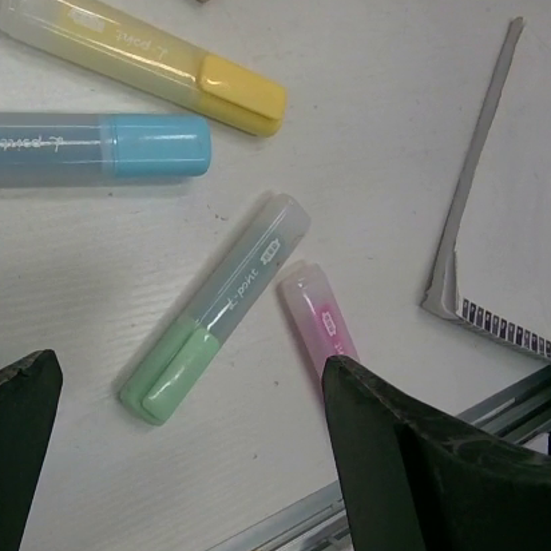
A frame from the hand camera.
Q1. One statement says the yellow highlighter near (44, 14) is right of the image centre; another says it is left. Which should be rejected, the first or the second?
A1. the first

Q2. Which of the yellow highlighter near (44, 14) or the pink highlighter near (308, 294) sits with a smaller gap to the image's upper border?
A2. the yellow highlighter

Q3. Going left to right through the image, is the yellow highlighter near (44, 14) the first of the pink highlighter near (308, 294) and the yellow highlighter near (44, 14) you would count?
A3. yes

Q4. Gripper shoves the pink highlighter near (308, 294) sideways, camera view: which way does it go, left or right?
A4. right

